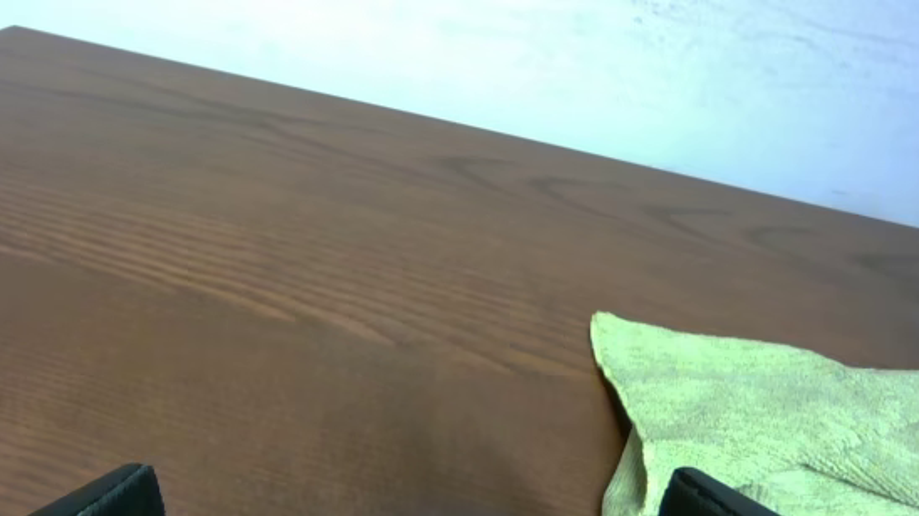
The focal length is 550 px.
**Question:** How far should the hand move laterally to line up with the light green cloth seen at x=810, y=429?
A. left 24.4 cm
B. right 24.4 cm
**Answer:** B.

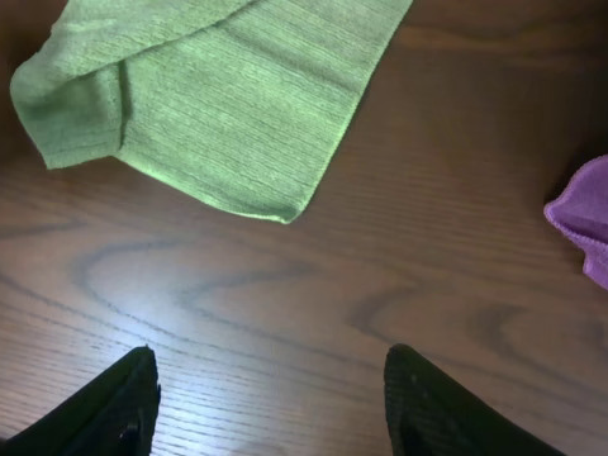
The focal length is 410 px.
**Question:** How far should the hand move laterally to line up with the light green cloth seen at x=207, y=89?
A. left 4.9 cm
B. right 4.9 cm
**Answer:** A.

